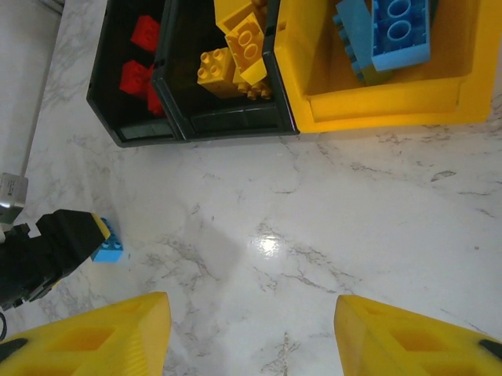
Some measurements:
Give me the in-plane correction for aiming the gripper at the yellow bin near (384, 110). 8.6 cm to the right, 3.6 cm up.
